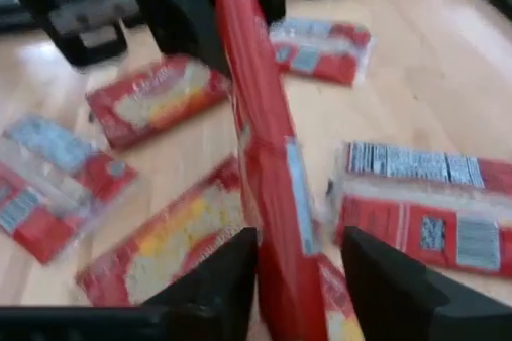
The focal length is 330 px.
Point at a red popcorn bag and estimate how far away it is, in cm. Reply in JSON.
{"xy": [36, 180], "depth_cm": 28.7}
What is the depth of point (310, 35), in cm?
39.6
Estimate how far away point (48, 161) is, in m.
0.298
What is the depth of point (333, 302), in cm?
21.6
